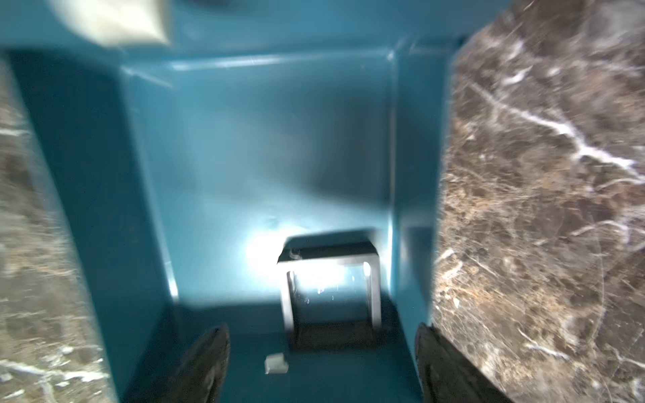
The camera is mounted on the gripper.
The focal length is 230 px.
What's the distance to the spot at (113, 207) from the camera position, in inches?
about 5.3 in

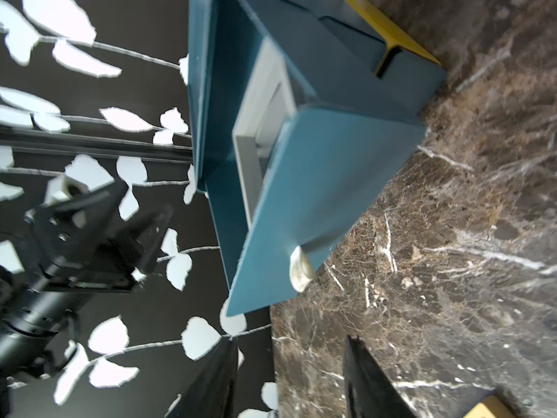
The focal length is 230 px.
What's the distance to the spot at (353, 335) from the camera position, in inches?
about 13.9 in

